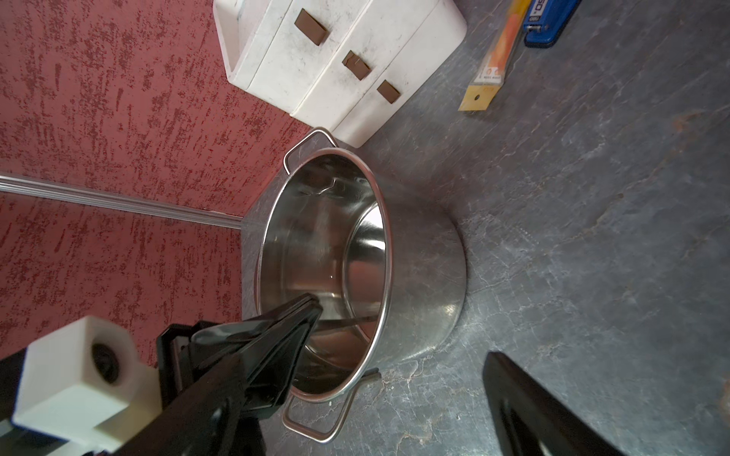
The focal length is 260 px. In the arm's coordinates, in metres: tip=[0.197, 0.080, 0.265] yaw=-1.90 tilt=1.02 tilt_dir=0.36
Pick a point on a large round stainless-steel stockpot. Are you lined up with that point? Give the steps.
Large round stainless-steel stockpot: pixel (316, 237)
Spot straight below the gripper: (541, 324)
Error right in the image: about -0.289 m
Error up in the image: about 0.114 m
Image right, in the arm's axes = (cos(yaw), sin(yaw)) = (cos(-1.90), sin(-1.90)) = (-0.323, -0.946)
Image up, in the arm's axes = (-sin(yaw), cos(yaw)) = (0.946, -0.323)
Move = error right * image right + error up * image up = -0.289 * (-0.323, -0.946) + 0.114 * (0.946, -0.323) = (0.201, 0.237) m
Target = tip + move = (0.197, 0.080) + (0.201, 0.237) = (0.398, 0.317) m
Length of the move = sqrt(0.201^2 + 0.237^2) = 0.311 m
Lined up (within 0.02 m)? 0.311 >= 0.02, so no
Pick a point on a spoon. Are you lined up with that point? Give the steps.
Spoon: pixel (348, 323)
Spot straight below the gripper: (541, 324)
Error right in the image: about -0.271 m
Error up in the image: about -0.018 m
Image right, in the arm's axes = (cos(yaw), sin(yaw)) = (cos(-1.90), sin(-1.90)) = (-0.323, -0.946)
Image up, in the arm's axes = (-sin(yaw), cos(yaw)) = (0.946, -0.323)
Move = error right * image right + error up * image up = -0.271 * (-0.323, -0.946) + (-0.018) * (0.946, -0.323) = (0.071, 0.262) m
Target = tip + move = (0.197, 0.080) + (0.071, 0.262) = (0.268, 0.342) m
Length of the move = sqrt(0.071^2 + 0.262^2) = 0.271 m
Lined up (within 0.02 m)? 0.271 >= 0.02, so no
